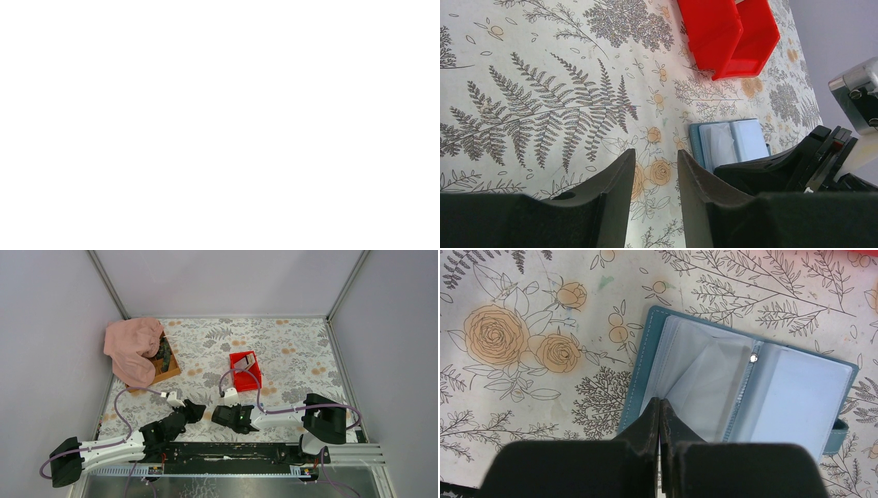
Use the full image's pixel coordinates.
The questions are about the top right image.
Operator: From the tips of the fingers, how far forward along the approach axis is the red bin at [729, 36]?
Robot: Along where the gripper points, the separation between its tips and the red bin at [729, 36] is 167 mm.
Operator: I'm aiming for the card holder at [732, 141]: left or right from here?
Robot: To center on the card holder at [732, 141], the arm must translate right.
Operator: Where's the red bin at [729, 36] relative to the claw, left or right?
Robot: In the photo, the red bin at [729, 36] is found to the right of the gripper.
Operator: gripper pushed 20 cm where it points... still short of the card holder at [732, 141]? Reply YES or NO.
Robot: NO
